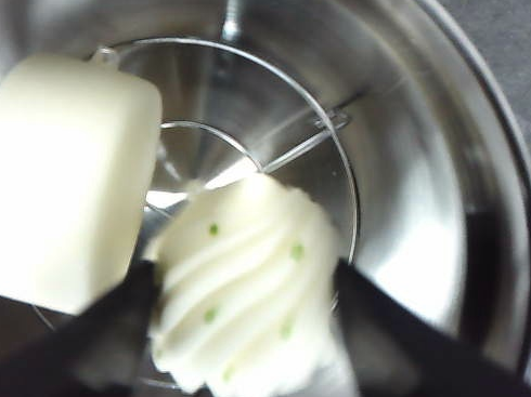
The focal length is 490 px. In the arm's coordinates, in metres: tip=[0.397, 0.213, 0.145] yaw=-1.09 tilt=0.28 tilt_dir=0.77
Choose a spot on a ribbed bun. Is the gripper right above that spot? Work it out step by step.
Ribbed bun: at (246, 305)
Spot straight below the gripper: (247, 275)
Error right in the picture ≈ 0.001 m
Error up in the picture ≈ -0.003 m
Picture right, in the arm's axes = (cos(yaw), sin(yaw)) = (cos(-1.09), sin(-1.09)) = (0.462, -0.887)
Picture up, in the arm's axes = (-sin(yaw), cos(yaw)) = (0.887, 0.462)
Move = error right × picture right + error up × picture up = 0.001 × (0.462, -0.887) + (-0.003) × (0.887, 0.462) = (-0.002, -0.002) m
New position = tip + move = (0.397, 0.213) + (-0.002, -0.002) = (0.395, 0.211) m
Distance to move = √((-0.002)² + (-0.002)²) = 0.003 m
Lined up (within 0.02 m)? 0.003 < 0.02, so yes
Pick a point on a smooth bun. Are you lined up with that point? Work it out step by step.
Smooth bun: at (50, 182)
Spot straight below the gripper: (247, 275)
Error right in the picture ≈ -0.041 m
Error up in the picture ≈ 0.026 m
Picture right, in the arm's axes = (cos(yaw), sin(yaw)) = (cos(-1.09), sin(-1.09)) = (0.462, -0.887)
Picture up, in the arm's axes = (-sin(yaw), cos(yaw)) = (0.887, 0.462)
Move = error right × picture right + error up × picture up = -0.041 × (0.462, -0.887) + 0.026 × (0.887, 0.462) = (0.004, 0.048) m
New position = tip + move = (0.397, 0.213) + (0.004, 0.048) = (0.401, 0.261) m
Distance to move = √(0.004² + 0.048²) = 0.048 m
Lined up (within 0.02 m)? 0.048 ≥ 0.02, so no
